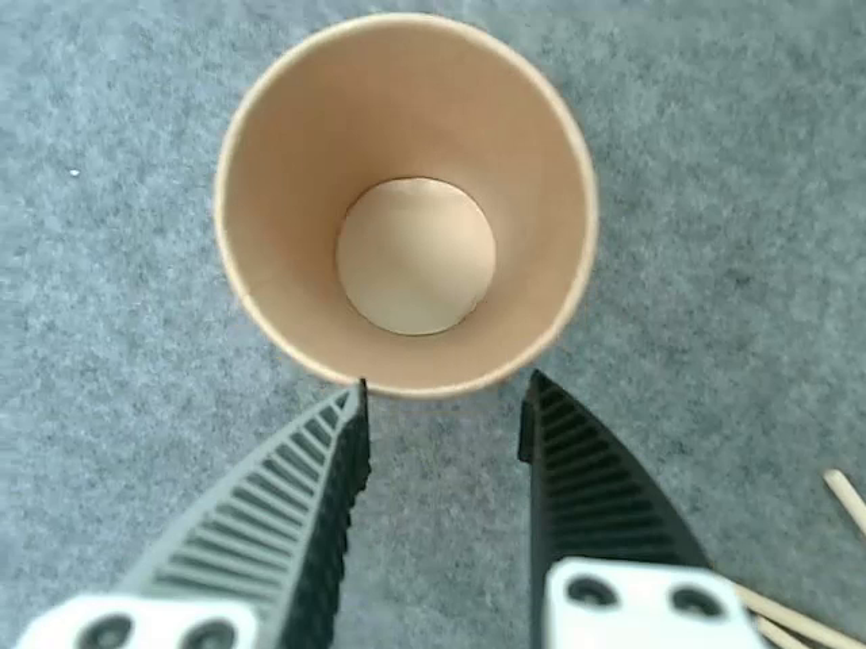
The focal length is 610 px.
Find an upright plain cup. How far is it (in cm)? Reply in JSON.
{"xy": [407, 203], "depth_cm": 19.2}
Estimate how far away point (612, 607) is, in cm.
7.5
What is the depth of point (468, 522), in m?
0.195
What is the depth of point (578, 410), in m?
0.120
